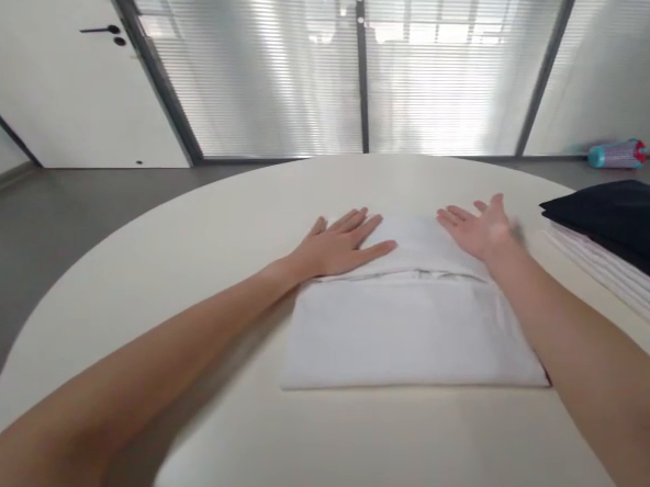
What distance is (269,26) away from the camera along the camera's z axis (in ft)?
10.796

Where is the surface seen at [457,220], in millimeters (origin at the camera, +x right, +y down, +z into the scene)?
(197, -44, 490)

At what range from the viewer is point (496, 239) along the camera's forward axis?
40.1cm

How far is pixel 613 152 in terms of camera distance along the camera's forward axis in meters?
1.883

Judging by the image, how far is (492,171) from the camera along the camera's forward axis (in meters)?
0.659

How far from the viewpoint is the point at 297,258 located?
427 millimetres

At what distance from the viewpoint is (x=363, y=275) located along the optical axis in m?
0.431

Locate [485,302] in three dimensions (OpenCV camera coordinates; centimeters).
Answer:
(17.2, 8.6, 36.1)

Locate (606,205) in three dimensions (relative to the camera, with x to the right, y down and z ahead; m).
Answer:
(0.329, -0.054, 0.346)

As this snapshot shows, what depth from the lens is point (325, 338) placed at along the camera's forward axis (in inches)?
14.09

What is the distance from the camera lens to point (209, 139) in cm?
425.1

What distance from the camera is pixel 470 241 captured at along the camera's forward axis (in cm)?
43.7
